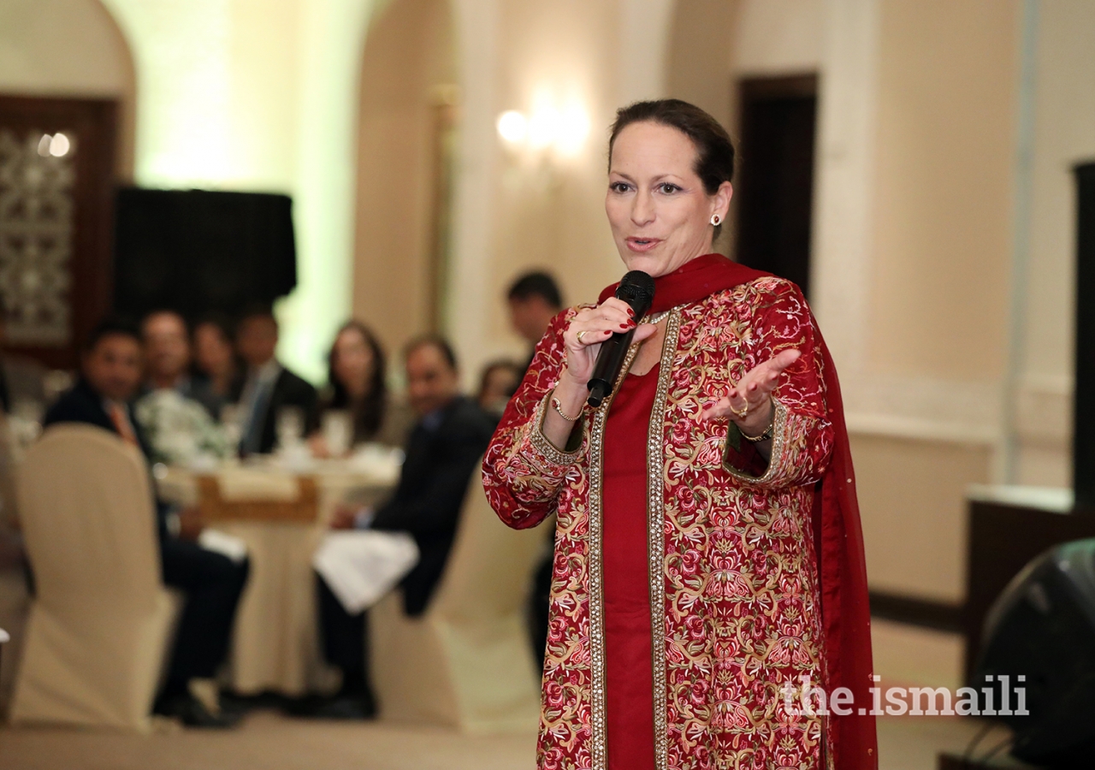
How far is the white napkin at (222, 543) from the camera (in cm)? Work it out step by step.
Edge pixels: (200, 533), (247, 555)
Actual span ≈ 17.4 cm
Span in pixels = sqrt((247 - 200)^2 + (555 - 533)^2) = 52 px
Focal length ≈ 2810 px
Depth = focal length * actual span / span in pixels = 2810 * 17.4 / 52 = 940.3 cm
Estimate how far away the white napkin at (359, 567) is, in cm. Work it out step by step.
Edge pixels: (332, 591), (409, 533)
Actual span ≈ 31.9 cm
Span in pixels = sqrt((409 - 332)^2 + (591 - 533)^2) = 96 px
Depth = focal length * actual span / span in pixels = 2810 * 31.9 / 96 = 933.7 cm
